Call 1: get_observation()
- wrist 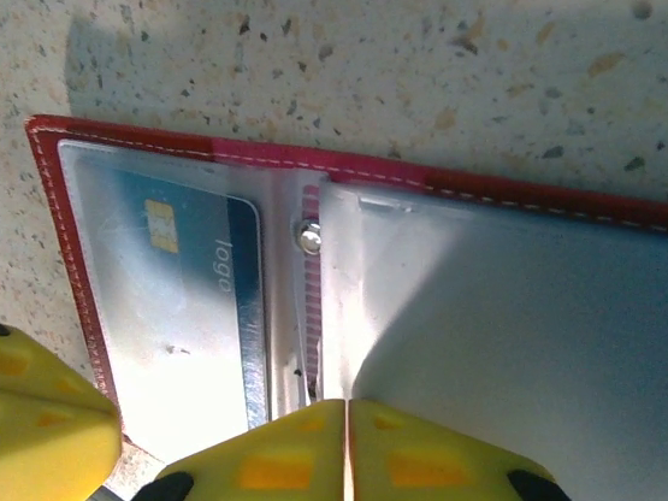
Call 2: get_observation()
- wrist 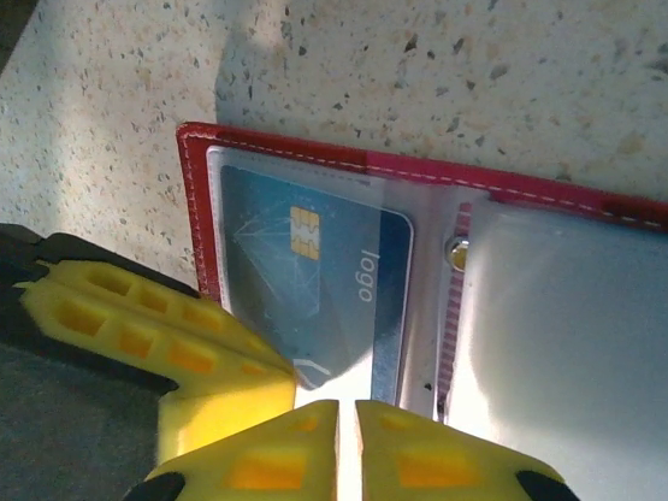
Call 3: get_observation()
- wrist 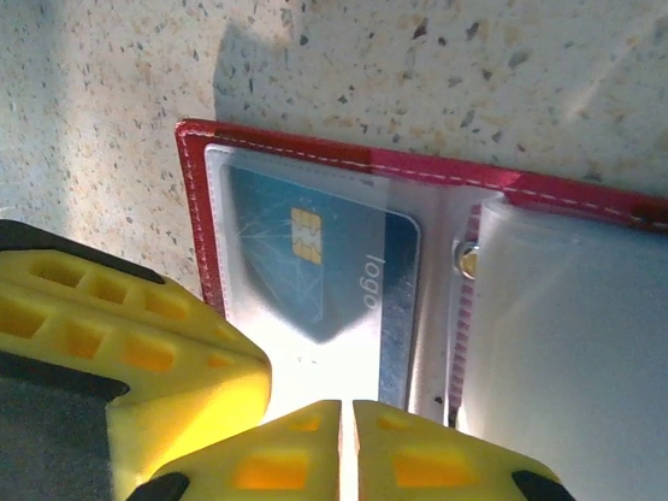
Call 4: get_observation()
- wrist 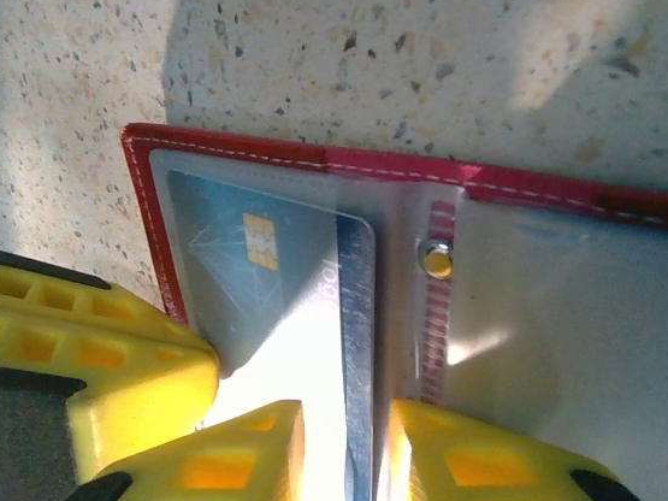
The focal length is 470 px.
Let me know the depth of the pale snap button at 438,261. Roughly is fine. 75 millimetres
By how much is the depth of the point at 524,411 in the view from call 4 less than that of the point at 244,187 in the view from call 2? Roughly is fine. 39 millimetres
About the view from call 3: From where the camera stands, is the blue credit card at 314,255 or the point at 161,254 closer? the blue credit card at 314,255
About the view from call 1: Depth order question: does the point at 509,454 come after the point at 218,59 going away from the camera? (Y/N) N
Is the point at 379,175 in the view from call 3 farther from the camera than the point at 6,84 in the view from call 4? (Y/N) N
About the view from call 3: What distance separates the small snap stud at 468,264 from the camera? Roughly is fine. 80 millimetres
